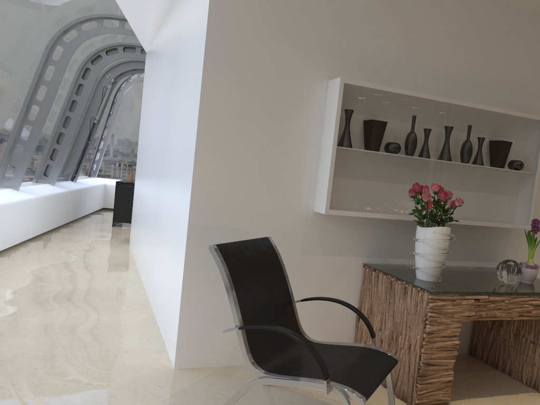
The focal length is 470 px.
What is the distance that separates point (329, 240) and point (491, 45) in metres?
2.06

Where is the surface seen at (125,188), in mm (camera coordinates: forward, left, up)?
(8729, 2702, 261)

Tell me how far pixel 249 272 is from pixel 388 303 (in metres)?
1.16

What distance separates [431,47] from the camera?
354 centimetres

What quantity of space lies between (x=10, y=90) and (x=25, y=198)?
4.68ft

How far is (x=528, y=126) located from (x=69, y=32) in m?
5.97

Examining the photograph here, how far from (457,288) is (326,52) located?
70.9 inches

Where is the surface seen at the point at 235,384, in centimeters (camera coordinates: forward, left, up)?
(297, 22, -115)

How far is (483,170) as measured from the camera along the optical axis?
362 cm

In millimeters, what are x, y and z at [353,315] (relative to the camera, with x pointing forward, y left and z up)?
(3542, -629, -853)

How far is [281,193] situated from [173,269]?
96 cm

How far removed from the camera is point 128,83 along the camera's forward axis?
10557mm

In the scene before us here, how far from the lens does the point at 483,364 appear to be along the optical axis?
3.78m

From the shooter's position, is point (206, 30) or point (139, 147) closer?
point (206, 30)

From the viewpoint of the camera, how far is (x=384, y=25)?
3.38 m

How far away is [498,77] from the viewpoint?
3.80 meters

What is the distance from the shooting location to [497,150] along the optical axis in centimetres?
365

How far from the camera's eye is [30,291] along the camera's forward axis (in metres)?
4.40

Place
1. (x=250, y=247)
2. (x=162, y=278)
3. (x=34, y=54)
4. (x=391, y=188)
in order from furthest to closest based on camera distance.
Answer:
(x=34, y=54) > (x=162, y=278) > (x=391, y=188) > (x=250, y=247)

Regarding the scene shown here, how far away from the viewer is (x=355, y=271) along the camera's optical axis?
3.51 meters

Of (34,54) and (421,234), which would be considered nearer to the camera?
(421,234)

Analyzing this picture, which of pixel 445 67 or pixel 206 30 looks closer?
pixel 206 30

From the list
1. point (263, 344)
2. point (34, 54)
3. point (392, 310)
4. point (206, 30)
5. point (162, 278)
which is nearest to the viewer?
point (263, 344)
